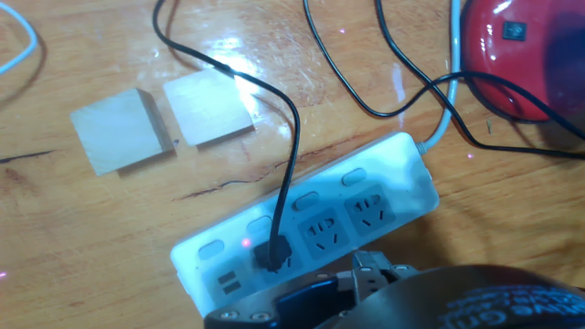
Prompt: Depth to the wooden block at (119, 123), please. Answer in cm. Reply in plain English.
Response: In camera coordinates, the wooden block at (119, 123) has a depth of 28.7 centimeters.

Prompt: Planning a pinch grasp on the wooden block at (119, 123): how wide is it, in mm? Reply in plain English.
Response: The real width of the wooden block at (119, 123) is roughly 58 millimeters.

